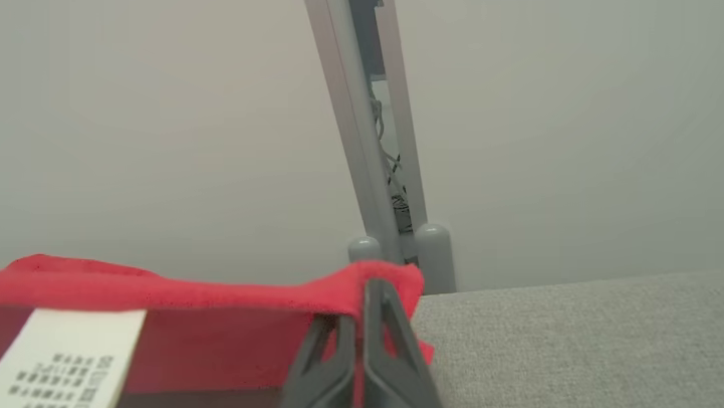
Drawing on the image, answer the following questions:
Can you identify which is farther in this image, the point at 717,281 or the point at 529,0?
the point at 529,0

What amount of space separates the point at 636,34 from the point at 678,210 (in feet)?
0.585

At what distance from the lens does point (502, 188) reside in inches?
19.87

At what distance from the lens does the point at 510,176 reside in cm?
49.8

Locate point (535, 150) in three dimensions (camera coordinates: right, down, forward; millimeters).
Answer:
(164, -51, 480)

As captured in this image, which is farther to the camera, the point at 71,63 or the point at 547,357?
the point at 71,63

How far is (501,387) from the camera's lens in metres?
0.203

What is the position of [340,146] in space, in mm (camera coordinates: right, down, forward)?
(-22, -57, 502)

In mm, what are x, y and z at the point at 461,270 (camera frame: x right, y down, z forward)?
(111, 75, 558)

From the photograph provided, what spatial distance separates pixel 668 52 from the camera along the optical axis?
1.376 ft

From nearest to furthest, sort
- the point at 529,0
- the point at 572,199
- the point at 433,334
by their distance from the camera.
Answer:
the point at 433,334 → the point at 529,0 → the point at 572,199

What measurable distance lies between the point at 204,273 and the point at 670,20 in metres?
0.533

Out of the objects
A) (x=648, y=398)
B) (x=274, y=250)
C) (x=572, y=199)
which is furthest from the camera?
(x=274, y=250)

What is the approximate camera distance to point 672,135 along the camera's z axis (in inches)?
17.68

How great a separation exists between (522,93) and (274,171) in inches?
9.98

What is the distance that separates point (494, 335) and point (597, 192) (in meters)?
0.311

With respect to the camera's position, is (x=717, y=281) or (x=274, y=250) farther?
(x=274, y=250)

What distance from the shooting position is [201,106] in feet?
1.643

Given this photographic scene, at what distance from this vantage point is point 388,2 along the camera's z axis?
1.442 ft

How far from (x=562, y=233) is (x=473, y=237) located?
0.091 metres

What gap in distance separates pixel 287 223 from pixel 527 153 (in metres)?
0.261

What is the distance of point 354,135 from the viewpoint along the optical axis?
19.47 inches

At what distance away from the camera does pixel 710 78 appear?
0.422 m
